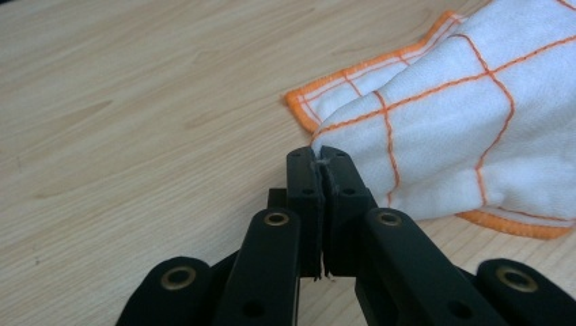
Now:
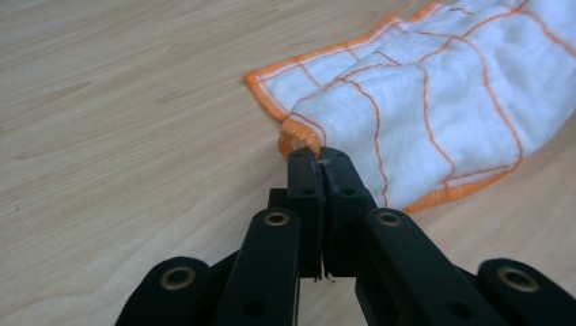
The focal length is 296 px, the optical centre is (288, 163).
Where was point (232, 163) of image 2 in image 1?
hidden
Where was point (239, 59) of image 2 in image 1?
[276, 71]
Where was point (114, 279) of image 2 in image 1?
out of view
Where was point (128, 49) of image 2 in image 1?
[150, 60]
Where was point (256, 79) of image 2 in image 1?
[298, 99]
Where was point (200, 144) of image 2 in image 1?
[238, 183]
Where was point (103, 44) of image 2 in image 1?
[123, 53]
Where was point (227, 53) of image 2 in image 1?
[261, 64]
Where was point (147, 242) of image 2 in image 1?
hidden
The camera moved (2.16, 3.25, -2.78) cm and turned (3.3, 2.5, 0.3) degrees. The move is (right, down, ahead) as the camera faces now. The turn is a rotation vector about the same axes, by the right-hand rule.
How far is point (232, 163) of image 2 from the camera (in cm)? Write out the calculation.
In image 1: hidden, so can't triangulate
Estimated depth ≈ 18.0 cm
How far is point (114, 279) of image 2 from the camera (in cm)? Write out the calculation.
In image 1: out of view, so can't triangulate
Estimated depth ≈ 14.2 cm
